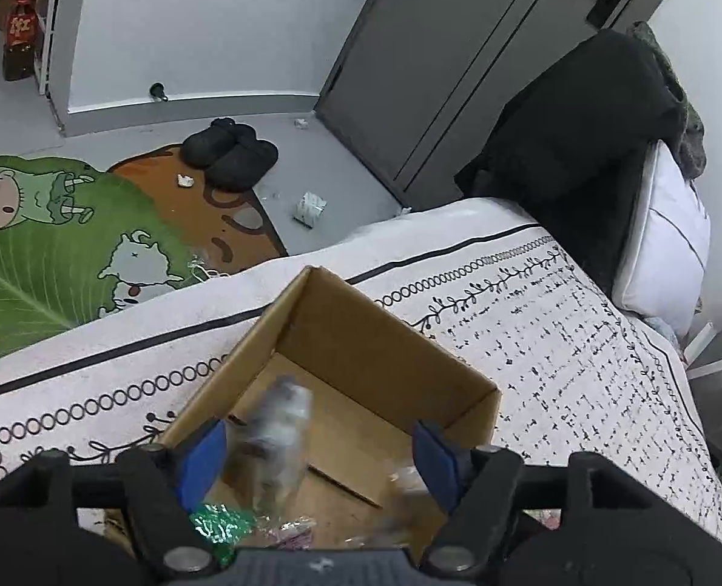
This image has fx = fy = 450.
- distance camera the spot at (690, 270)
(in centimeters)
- 69.5 centimeters.
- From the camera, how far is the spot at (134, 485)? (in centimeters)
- 7.5 centimeters.
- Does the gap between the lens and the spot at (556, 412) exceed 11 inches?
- Yes.
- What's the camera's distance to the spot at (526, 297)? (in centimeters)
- 54.6 centimeters.
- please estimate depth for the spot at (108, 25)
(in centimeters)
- 83.9 centimeters.
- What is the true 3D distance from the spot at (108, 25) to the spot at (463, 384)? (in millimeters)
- 1132 millimeters.
